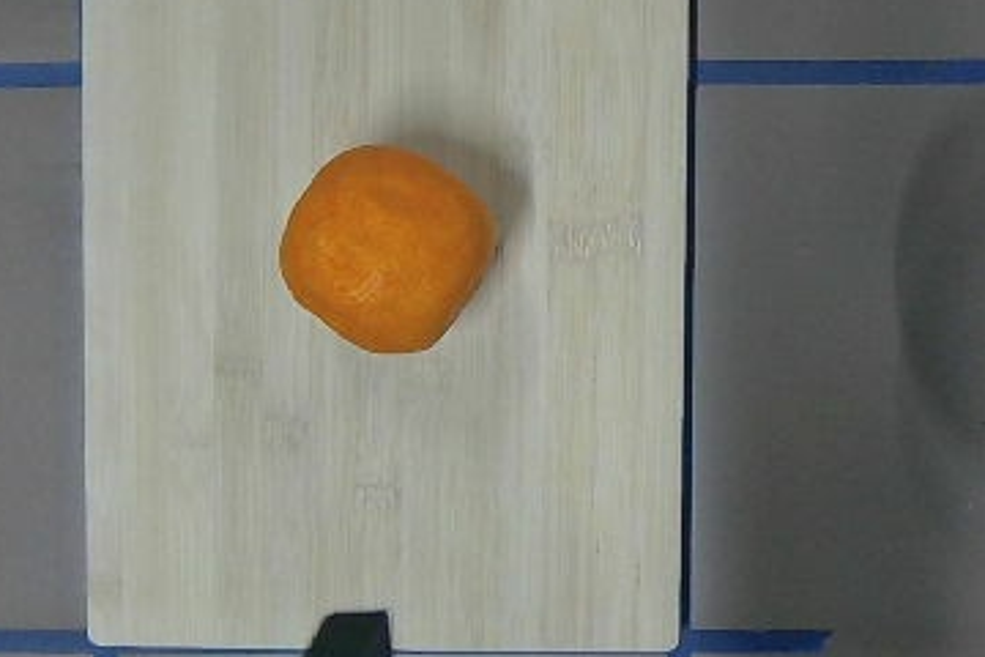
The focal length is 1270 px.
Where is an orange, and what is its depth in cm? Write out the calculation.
Position in the image: (392, 242)
Endpoints: (328, 326), (441, 168)
Apparent size = √((441 - 328)² + (326 - 168)²) = 194 px
Physical size ≈ 6.9 cm
Distance from the camera = focal length · physical size / apparent size = 1270 · 6.9 / 194 = 45.2 cm
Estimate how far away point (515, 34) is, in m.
0.507
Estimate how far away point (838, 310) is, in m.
0.526
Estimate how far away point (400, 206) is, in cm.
44.6
